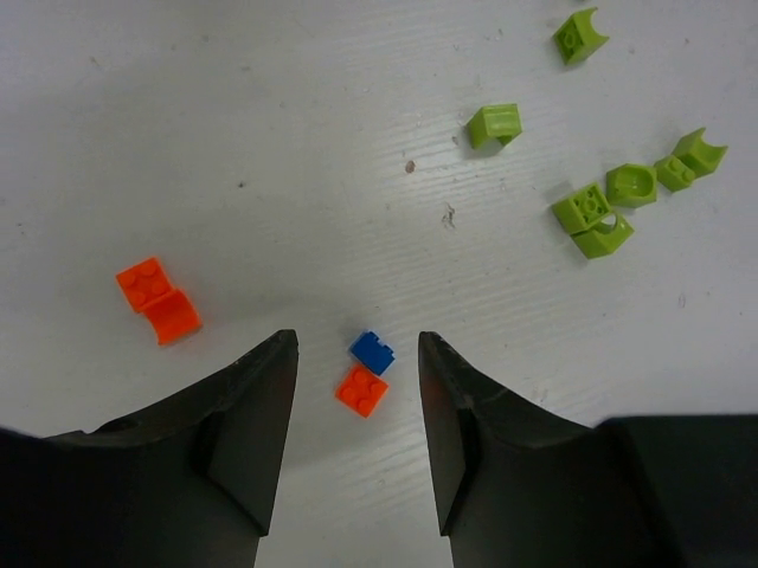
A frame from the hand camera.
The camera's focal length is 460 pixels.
State whether the blue brick at column 367, row 349 lies to the right or left of the orange brick at column 146, row 284 as seen in the image. Answer: right
Is the orange brick at column 146, row 284 on the right-hand or left-hand side of the orange-red lego at column 361, row 389 in this picture? Answer: left
With the gripper camera view in mind, would the orange-red lego at column 361, row 389 be narrower than 3 cm? Answer: yes
